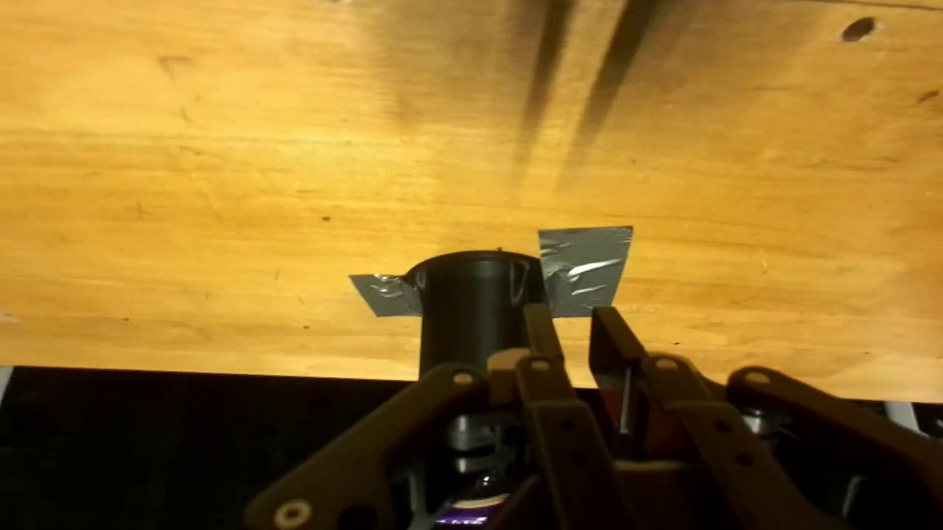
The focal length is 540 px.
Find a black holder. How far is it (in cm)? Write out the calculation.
Pixel: (471, 309)
Endpoints: (422, 320), (546, 296)
Size in pixels = √((546 - 422)² + (320 - 296)²) = 126 px
Physical size ≈ 7.6 cm
Depth = focal length × physical size / size in pixels = 540 × 7.6 / 126 = 32.6 cm
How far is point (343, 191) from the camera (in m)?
0.254
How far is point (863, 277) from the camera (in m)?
0.322
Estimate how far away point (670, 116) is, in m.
0.206
